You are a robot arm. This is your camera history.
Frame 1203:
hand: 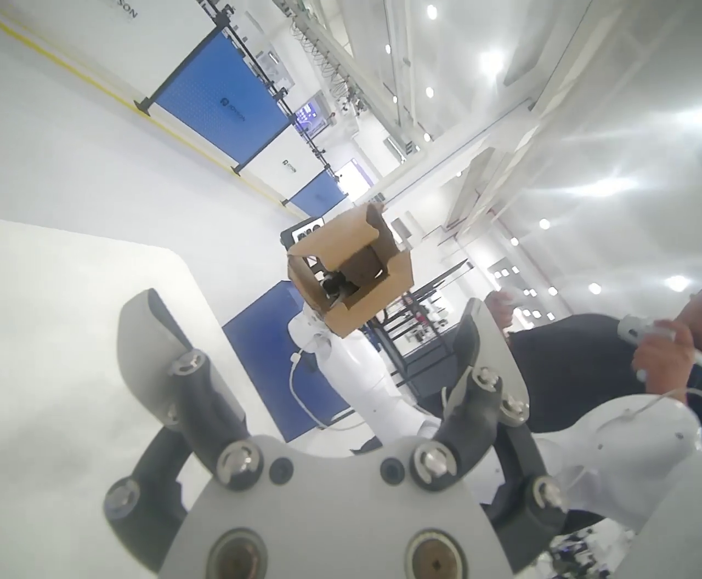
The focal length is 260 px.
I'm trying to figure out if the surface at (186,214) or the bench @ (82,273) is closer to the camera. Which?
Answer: the bench @ (82,273)
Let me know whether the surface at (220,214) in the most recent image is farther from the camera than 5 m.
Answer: no
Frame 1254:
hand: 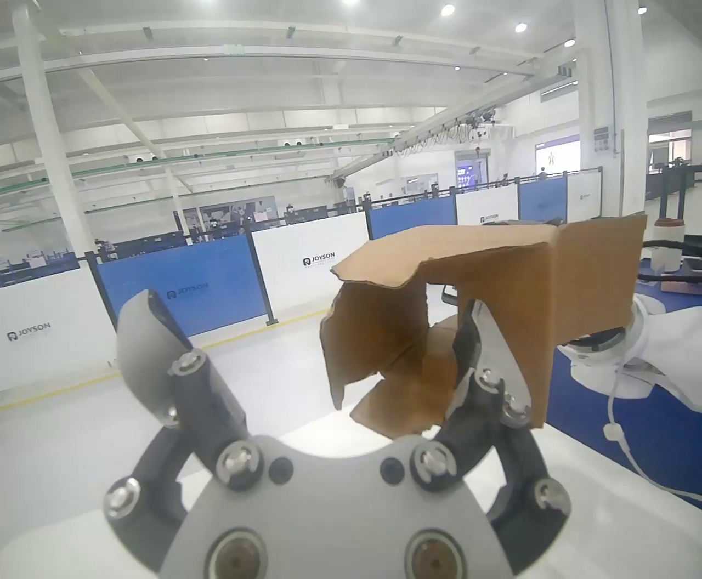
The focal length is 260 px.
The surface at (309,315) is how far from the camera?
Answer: 3.18 m
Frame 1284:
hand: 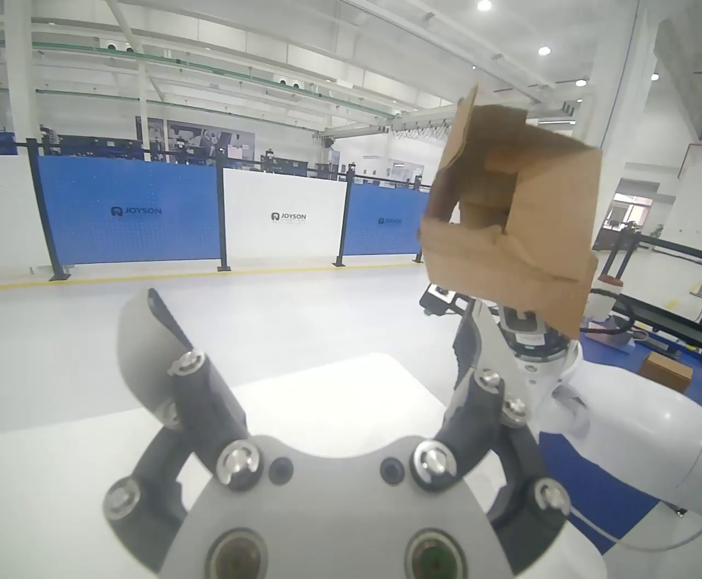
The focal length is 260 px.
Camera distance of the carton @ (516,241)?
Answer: 0.13 m
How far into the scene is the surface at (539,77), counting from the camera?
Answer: 4.64 m
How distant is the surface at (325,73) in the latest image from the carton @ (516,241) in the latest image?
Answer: 6.99 m
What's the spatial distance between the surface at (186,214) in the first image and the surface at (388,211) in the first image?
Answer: 5.16 m
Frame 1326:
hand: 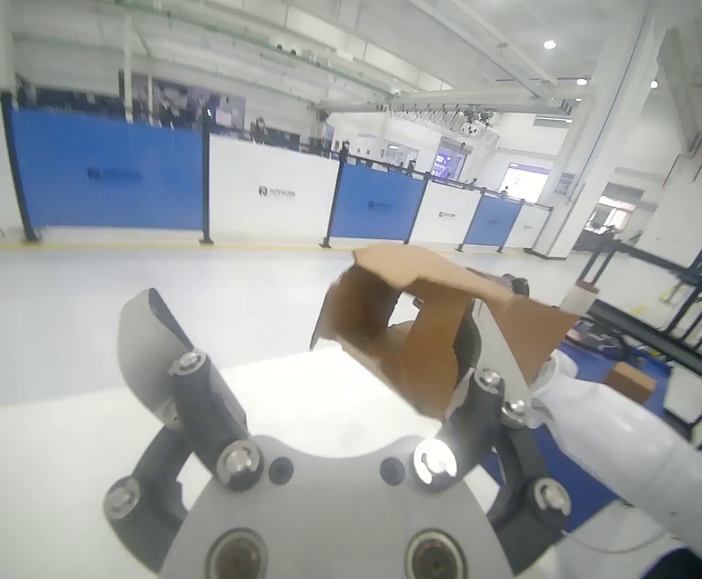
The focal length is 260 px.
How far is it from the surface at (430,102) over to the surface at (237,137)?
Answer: 5.75 m
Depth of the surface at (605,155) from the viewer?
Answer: 4.38 m
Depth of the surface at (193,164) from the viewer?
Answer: 2.44 m
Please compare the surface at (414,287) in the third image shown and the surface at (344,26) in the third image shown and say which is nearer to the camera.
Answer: the surface at (414,287) in the third image shown
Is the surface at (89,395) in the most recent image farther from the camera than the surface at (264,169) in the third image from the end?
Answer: no
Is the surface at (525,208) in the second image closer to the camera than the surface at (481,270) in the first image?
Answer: yes
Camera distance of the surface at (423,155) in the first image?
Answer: 6.05 m
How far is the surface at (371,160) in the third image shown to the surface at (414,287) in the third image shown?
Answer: 4.40 m
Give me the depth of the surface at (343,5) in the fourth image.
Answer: 4.28 m
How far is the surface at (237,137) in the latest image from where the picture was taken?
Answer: 2.51 m
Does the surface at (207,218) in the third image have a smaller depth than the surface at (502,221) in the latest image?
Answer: yes
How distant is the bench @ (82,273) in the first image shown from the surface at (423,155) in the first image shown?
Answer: 6.84 m
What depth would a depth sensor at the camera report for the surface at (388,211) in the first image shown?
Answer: 6.48 m
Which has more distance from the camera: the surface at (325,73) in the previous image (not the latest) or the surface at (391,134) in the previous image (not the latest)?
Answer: the surface at (391,134) in the previous image (not the latest)
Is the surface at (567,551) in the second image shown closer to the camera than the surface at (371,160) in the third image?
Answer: yes
